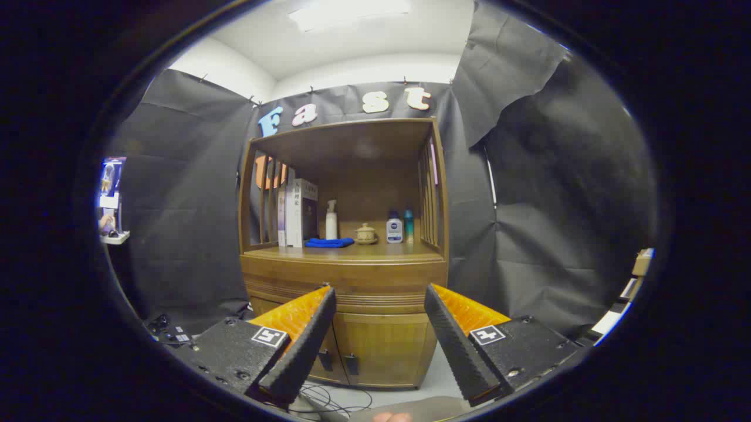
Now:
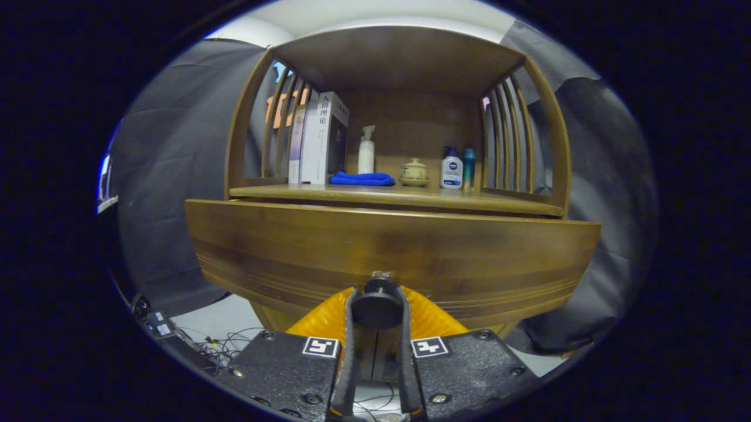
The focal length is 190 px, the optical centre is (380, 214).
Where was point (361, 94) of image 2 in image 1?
[325, 170]
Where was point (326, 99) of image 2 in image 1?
[297, 185]
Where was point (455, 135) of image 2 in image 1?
[397, 199]
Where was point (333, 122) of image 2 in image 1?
[304, 202]
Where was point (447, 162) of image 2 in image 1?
[390, 223]
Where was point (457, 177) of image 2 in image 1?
[398, 234]
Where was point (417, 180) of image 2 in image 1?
[366, 240]
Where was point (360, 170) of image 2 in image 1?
[327, 234]
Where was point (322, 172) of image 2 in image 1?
[299, 239]
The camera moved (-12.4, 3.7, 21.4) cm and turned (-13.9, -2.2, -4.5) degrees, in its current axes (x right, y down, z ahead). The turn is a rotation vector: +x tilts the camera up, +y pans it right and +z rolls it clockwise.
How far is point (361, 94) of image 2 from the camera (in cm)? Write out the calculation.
Match in image 1: (325, 170)
Lens distortion: too large to triangulate
Depth by eye ~ 50.1 cm
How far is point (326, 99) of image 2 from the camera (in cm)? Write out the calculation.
Match in image 1: (297, 185)
Lens distortion: too large to triangulate
Depth by eye ~ 36.2 cm
